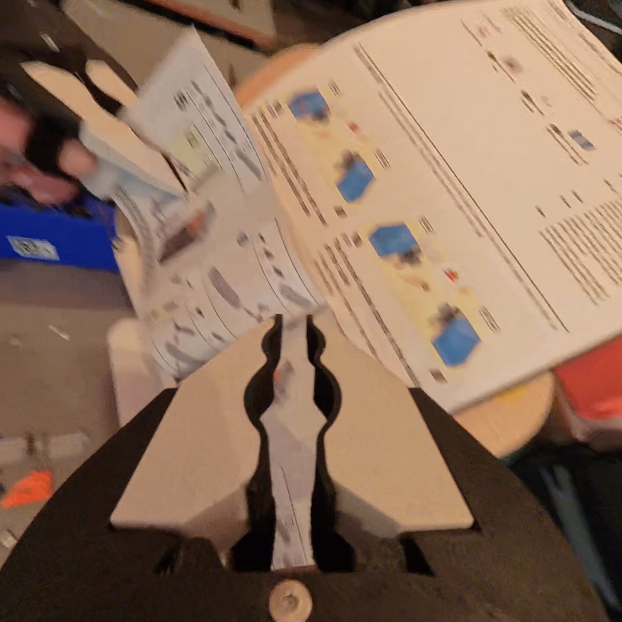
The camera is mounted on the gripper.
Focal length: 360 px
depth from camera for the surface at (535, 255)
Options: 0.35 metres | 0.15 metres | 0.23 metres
0.23 metres
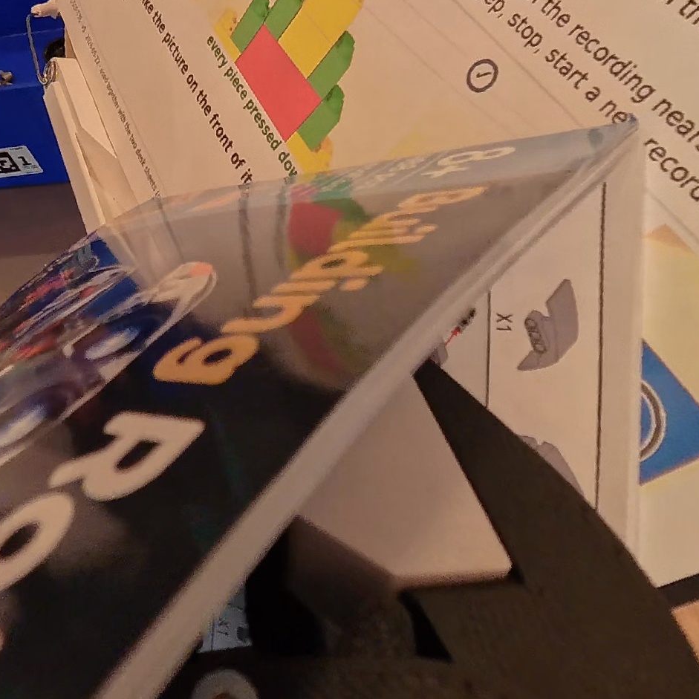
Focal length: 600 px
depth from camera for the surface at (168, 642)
0.04 metres
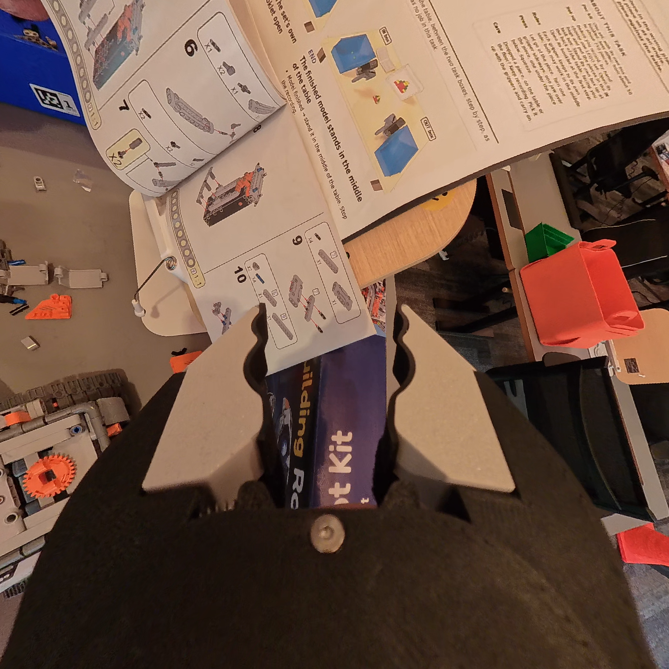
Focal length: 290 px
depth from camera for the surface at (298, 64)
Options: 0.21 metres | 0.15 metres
0.21 metres
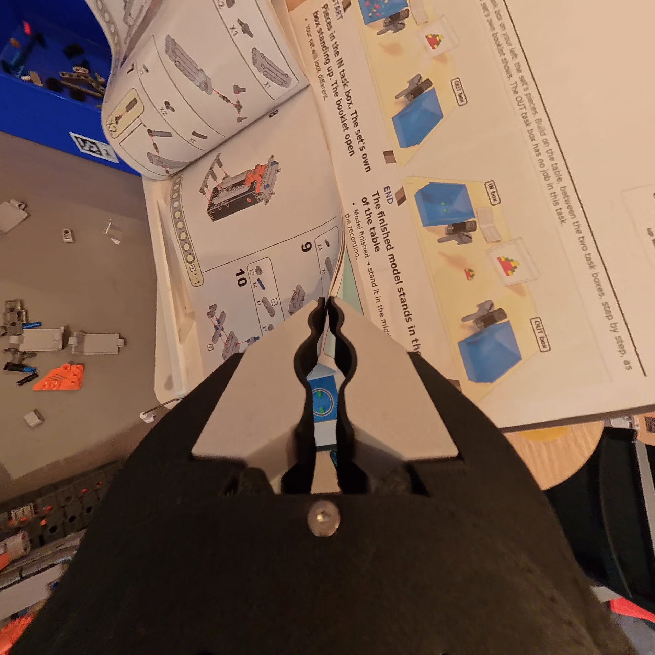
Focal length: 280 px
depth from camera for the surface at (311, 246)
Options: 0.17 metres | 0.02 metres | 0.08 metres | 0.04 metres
0.17 metres
